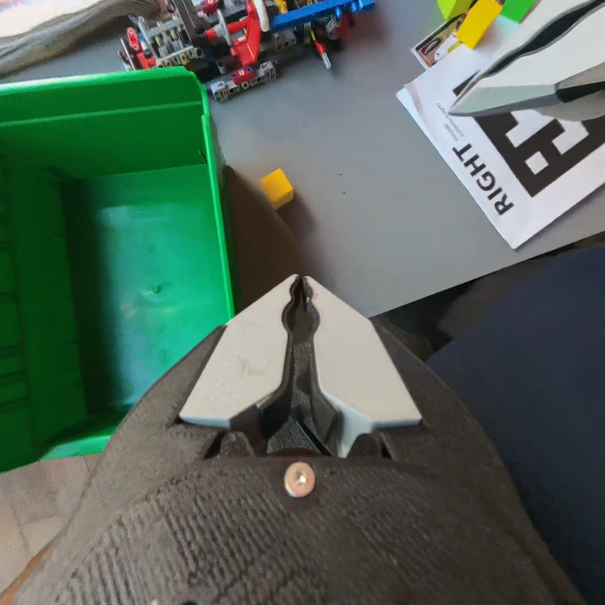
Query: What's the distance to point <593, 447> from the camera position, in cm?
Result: Depth: 13.1 cm.
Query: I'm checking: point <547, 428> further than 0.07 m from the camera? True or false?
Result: True.
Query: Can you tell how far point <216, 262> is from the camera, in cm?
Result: It's 28.4 cm away.
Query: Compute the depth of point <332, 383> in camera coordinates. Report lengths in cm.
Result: Looks like 7.4 cm.
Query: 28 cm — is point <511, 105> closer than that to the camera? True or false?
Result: True.
